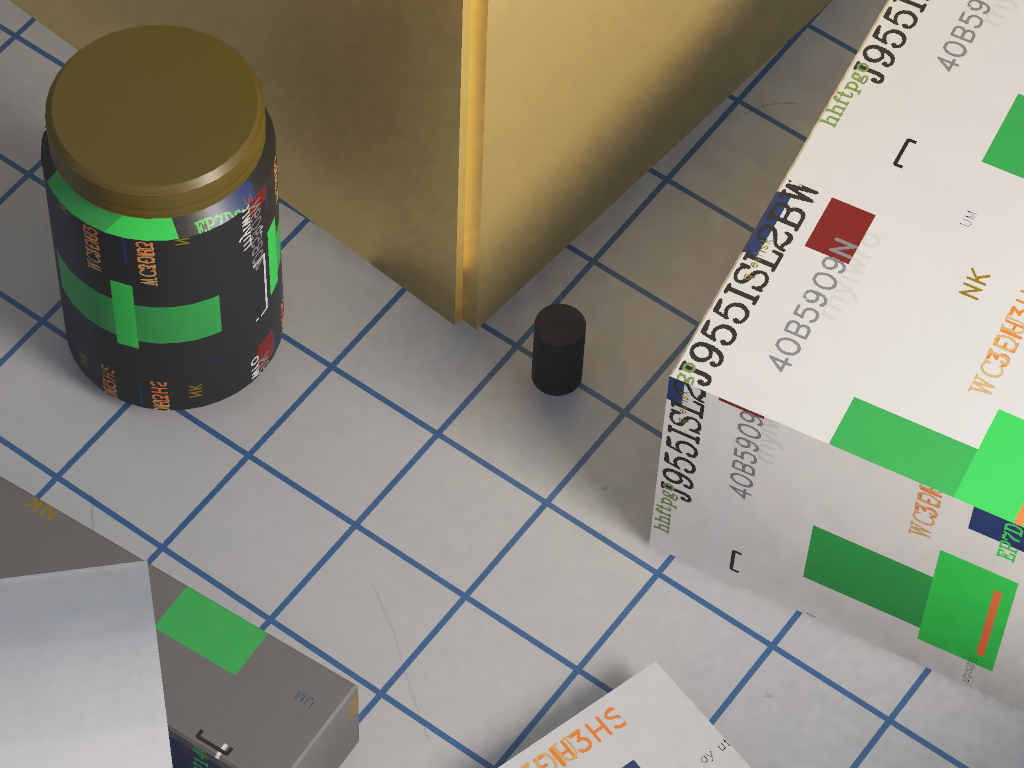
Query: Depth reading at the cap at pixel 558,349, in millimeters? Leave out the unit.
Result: 1056
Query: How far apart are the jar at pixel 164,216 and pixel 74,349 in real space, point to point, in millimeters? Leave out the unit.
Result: 98
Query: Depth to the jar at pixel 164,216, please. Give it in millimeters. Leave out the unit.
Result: 984
